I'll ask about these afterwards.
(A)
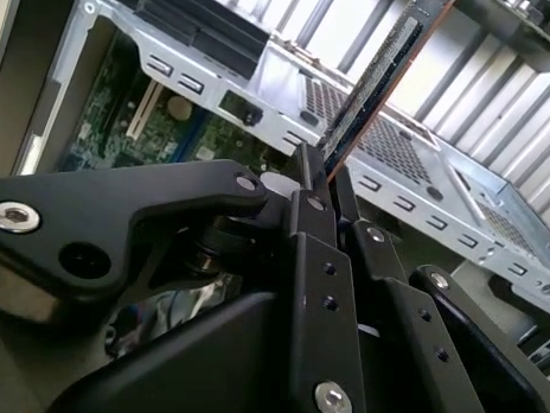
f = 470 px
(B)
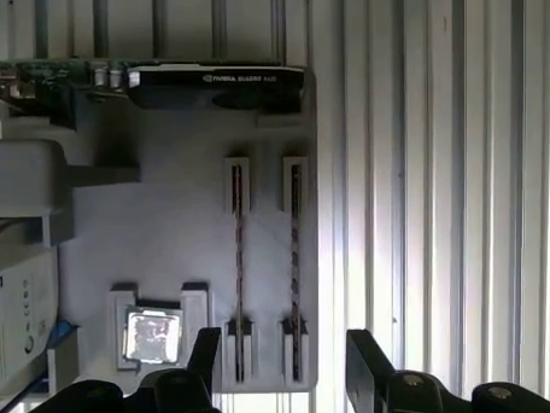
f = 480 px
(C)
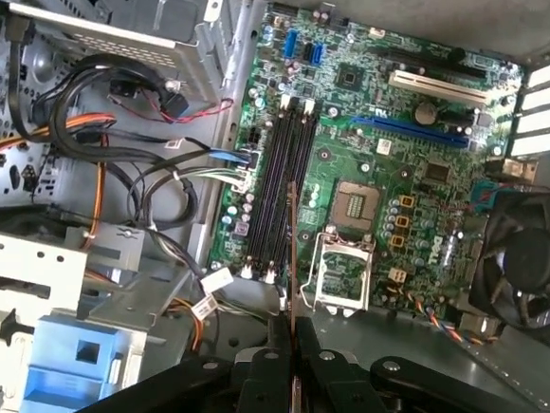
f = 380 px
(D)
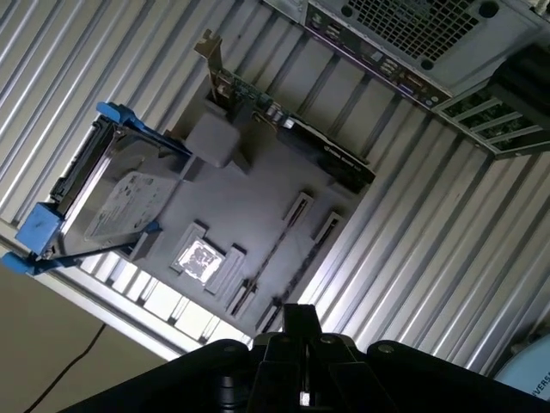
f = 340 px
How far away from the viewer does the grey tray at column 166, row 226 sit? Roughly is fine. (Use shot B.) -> 309 mm
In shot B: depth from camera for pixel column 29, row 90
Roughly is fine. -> 247 mm
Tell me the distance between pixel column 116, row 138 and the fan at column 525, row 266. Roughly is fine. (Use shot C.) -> 336 mm
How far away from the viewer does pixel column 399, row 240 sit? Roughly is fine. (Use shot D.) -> 363 mm
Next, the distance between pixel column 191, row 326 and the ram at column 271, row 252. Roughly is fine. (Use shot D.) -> 119 mm
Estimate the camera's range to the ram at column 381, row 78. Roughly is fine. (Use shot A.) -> 131 mm
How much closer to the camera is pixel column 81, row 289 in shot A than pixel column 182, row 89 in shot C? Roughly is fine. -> 231 mm
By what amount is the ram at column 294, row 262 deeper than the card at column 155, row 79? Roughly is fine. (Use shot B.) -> 86 mm
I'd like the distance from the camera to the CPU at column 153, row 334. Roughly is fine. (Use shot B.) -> 304 mm
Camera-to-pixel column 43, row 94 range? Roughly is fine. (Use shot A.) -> 219 mm
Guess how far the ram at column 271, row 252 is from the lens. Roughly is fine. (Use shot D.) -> 354 mm
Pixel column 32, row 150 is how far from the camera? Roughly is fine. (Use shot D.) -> 357 mm
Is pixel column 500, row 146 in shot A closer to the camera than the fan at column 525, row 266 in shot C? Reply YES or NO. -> NO
